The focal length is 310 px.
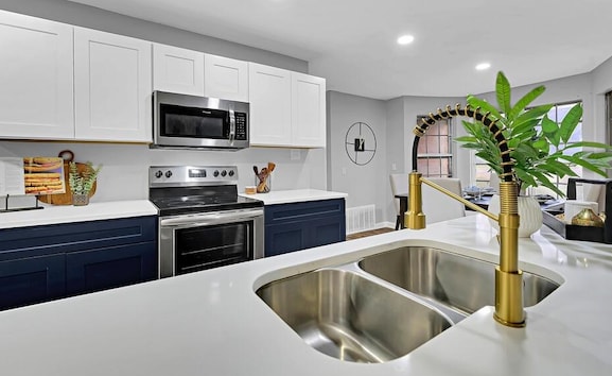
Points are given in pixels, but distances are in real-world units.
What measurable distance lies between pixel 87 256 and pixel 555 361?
7.44 feet

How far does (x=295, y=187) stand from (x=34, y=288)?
2.42m

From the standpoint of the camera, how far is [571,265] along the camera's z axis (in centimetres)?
104

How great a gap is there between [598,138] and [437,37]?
2746 millimetres

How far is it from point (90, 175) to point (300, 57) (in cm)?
246

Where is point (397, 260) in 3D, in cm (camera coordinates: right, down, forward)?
(39, 31, 134)

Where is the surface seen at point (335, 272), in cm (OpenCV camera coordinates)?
(10, 29, 110)

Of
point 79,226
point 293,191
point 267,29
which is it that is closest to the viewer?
point 79,226

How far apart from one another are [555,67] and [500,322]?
4.83 metres

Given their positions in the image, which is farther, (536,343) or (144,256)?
(144,256)

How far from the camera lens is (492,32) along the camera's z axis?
10.0ft

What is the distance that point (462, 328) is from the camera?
25.7 inches

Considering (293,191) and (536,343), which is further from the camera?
(293,191)

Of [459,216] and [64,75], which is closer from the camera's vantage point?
[64,75]

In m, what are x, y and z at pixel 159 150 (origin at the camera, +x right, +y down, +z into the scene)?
(-1.31, -0.34, 2.80)

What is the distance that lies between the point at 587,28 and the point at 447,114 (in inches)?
134

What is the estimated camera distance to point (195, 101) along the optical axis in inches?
103

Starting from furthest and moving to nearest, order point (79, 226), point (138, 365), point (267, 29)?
1. point (267, 29)
2. point (79, 226)
3. point (138, 365)

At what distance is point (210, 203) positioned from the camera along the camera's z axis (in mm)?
2484

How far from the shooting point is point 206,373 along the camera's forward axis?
1.73 feet

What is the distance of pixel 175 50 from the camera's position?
101 inches

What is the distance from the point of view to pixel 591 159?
1.10 m

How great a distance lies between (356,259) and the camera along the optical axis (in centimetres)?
120
